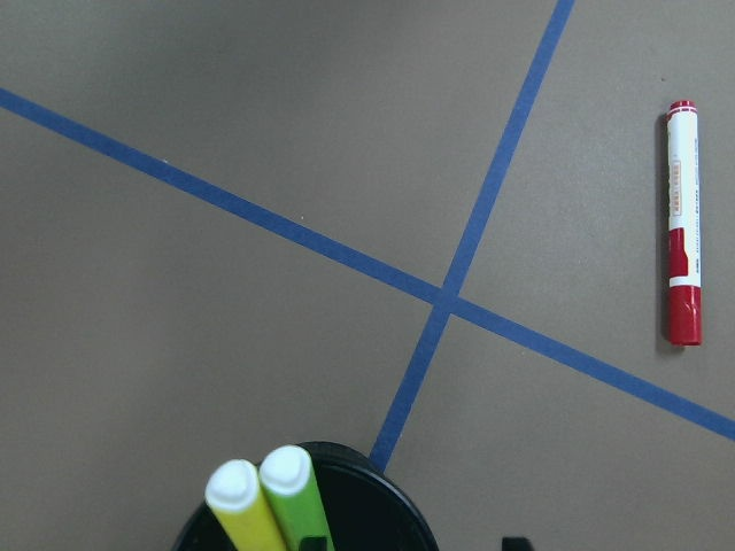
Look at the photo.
The distance between the lens and the spot at (696, 351) is two hundred eighty-seven millimetres.
As for the spot at (640, 68) and the spot at (238, 455), the farther away is the spot at (640, 68).
Comparing the spot at (82, 59) and the spot at (90, 470), the smaller distance from the camera belongs to the spot at (90, 470).
Seen from the camera, the spot at (423, 123) lies at a depth of three hundred seven millimetres.
The depth of the spot at (728, 172) is three hundred twelve millimetres.
